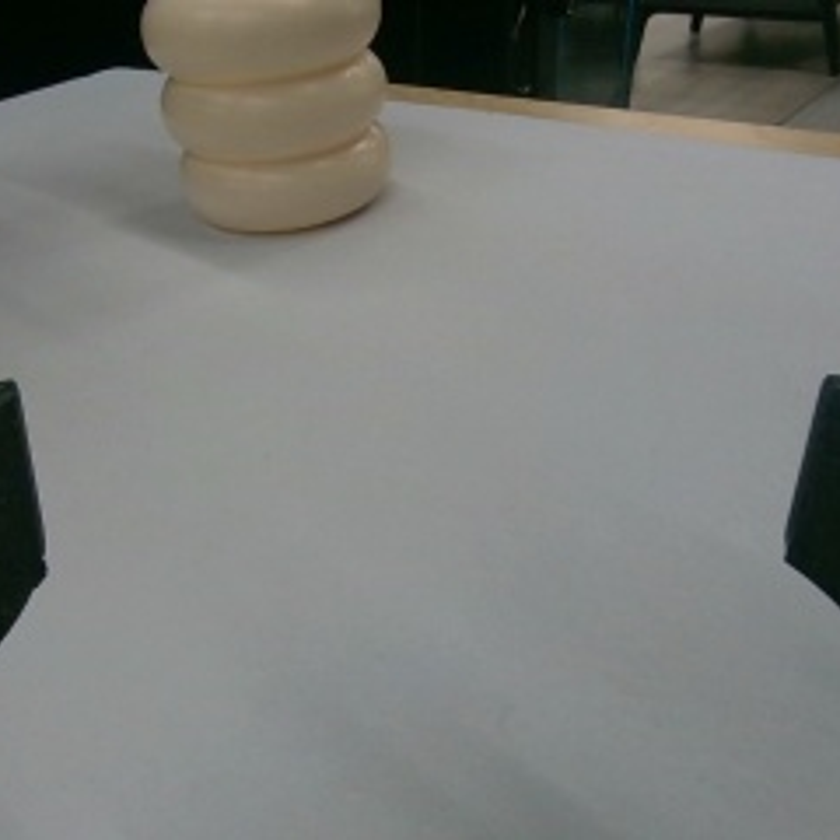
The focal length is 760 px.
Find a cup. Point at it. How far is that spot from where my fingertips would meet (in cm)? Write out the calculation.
Where the fingertips would meet: at (419, 463), depth: about 11.2 cm
Cup: at (274, 120), depth: about 31.4 cm
Ahead = object depth - fingertip depth = 31.4 - 11.2 = 20.2 cm
Right of the fingertips: about -4.4 cm
Down from the fingertips: about -13.0 cm
Straight-line distance = sqrt(ahead^2 + right^2 + down^2) = sqrt(20.2^2 + (-4.4)^2 + (-13.0)^2) = 24.4 cm
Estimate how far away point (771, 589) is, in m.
0.16
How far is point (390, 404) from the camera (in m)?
0.23
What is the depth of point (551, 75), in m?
1.59
